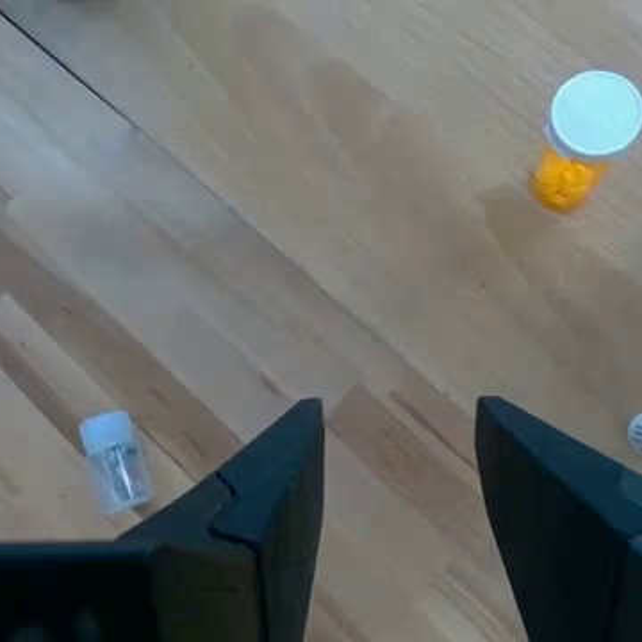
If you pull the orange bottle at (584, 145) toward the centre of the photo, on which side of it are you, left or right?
left
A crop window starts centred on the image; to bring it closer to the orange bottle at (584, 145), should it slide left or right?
right
